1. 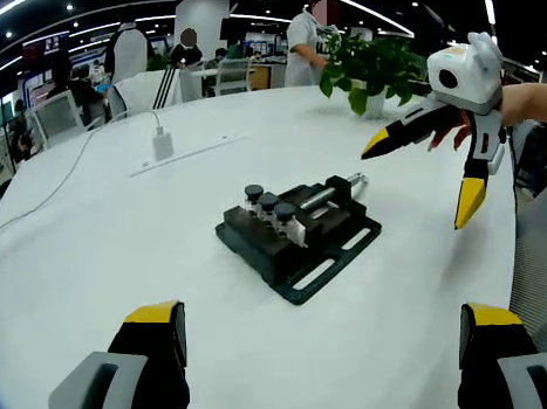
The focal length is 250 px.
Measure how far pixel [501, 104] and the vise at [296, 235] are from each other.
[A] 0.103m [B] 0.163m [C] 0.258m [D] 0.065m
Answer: [C]
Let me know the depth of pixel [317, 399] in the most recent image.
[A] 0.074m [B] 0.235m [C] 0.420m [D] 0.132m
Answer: [D]
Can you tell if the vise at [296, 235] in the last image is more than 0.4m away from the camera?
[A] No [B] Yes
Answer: [A]
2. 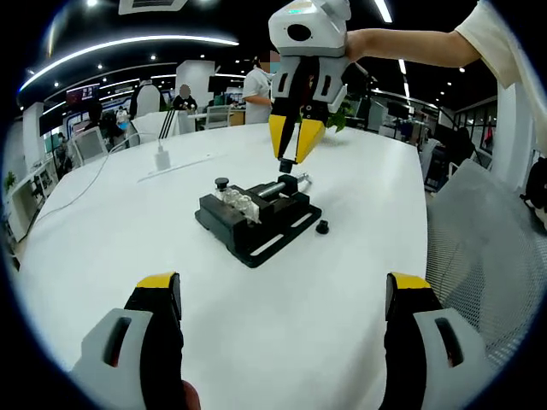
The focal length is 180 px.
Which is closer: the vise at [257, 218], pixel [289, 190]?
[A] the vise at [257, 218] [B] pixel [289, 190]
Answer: [A]
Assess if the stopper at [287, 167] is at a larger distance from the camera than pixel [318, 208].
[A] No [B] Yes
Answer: [A]
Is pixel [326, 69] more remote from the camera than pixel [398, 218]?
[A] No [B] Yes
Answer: [A]
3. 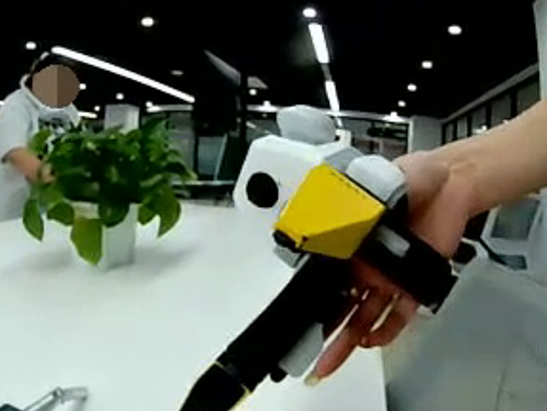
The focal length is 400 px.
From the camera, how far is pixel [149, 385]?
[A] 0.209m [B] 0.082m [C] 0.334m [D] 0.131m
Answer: [C]
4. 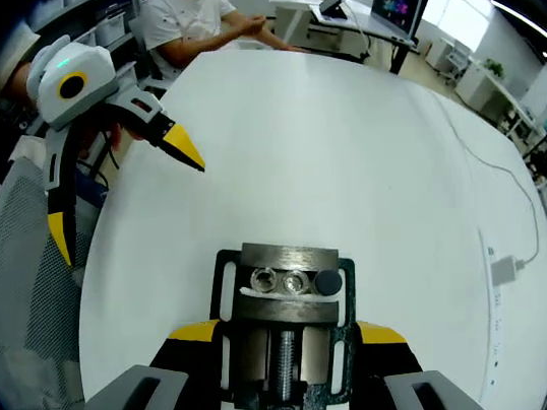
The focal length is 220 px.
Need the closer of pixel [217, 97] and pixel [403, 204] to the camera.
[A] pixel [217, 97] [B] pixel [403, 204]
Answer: [B]
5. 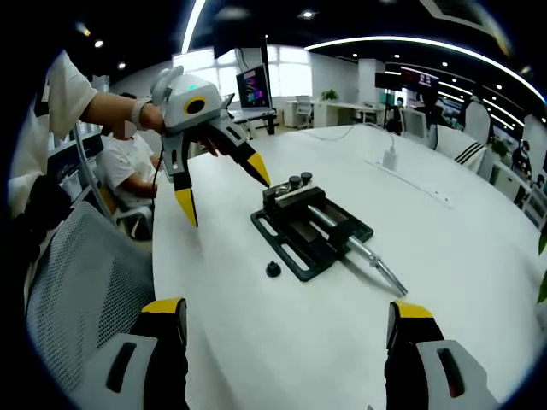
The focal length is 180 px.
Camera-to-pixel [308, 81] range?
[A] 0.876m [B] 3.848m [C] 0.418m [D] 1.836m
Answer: [B]
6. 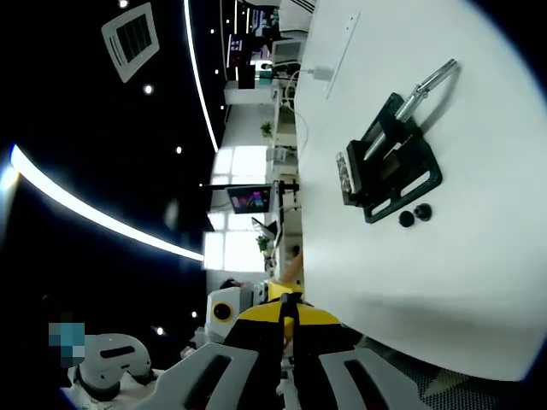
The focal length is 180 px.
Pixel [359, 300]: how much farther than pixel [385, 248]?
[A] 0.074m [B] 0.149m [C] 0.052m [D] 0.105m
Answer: [C]
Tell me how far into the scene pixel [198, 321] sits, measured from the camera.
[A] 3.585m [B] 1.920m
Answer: [A]
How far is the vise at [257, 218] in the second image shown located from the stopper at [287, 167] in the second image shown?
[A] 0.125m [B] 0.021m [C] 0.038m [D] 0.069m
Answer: [D]
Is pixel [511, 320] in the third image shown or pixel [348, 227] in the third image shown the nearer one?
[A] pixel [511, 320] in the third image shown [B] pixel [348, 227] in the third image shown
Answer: [B]
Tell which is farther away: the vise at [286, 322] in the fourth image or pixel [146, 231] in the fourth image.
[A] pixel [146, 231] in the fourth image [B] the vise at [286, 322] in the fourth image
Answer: [A]
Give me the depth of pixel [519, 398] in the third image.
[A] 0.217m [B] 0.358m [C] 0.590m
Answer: [A]
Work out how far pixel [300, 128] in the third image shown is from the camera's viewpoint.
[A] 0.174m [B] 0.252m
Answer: [B]
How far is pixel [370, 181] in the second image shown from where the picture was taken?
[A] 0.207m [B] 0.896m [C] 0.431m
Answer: [C]
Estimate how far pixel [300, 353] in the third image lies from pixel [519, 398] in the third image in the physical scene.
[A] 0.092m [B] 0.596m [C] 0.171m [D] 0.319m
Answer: [C]
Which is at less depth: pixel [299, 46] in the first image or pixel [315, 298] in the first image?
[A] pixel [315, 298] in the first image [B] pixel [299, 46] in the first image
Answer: [A]
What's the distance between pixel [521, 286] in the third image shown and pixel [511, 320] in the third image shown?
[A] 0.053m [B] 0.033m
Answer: [B]
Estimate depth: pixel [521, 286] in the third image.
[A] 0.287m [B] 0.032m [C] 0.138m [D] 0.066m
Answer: [A]
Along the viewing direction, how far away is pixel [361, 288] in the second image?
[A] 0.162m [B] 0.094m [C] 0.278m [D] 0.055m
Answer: [A]
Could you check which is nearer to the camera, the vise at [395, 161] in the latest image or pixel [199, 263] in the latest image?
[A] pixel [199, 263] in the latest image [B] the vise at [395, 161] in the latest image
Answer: [B]
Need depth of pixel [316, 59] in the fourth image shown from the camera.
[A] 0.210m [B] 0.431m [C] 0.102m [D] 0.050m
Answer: [B]
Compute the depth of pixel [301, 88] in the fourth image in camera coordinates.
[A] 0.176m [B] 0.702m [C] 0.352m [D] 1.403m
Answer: [C]
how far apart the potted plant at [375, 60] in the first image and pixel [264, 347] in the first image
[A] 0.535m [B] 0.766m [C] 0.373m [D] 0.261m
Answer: [B]
